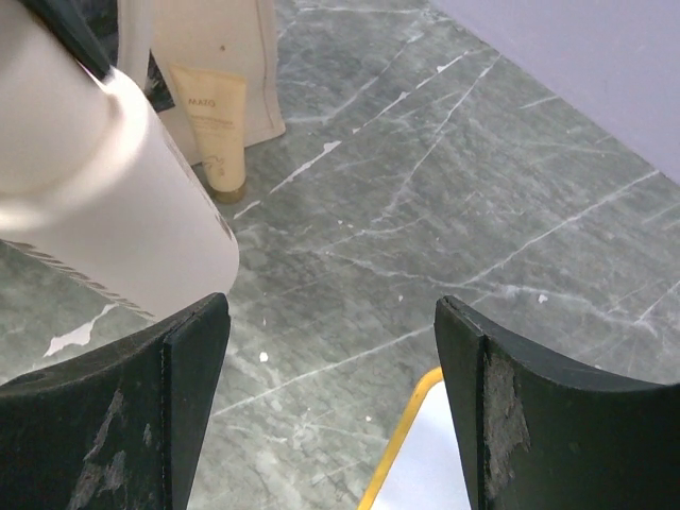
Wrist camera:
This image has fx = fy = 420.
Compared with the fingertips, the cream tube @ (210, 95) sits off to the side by 0.094 m left.
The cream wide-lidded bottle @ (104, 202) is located 0.083 m from the end effector's fingertips.
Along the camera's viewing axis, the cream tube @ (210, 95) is 0.292 m out.
